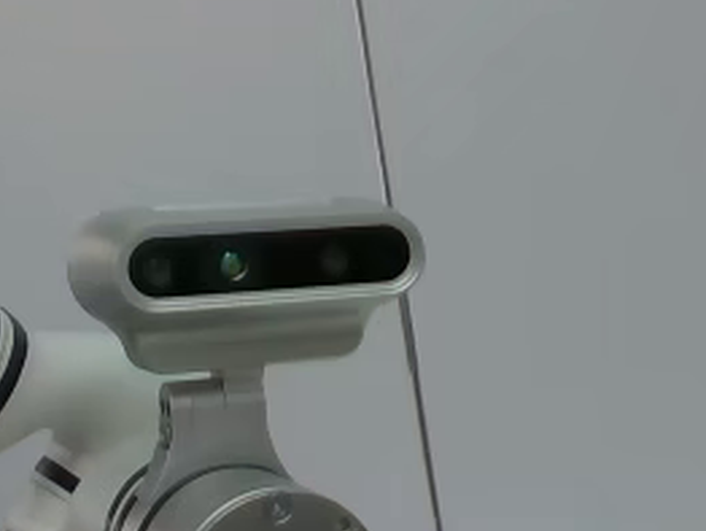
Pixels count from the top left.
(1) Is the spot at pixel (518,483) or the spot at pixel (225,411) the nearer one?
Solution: spot at pixel (225,411)
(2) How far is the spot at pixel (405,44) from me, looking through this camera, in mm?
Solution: 862
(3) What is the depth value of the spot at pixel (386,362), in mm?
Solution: 868
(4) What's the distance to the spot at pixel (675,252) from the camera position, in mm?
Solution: 881
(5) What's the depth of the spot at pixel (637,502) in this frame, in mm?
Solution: 884
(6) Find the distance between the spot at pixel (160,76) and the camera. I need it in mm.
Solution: 850
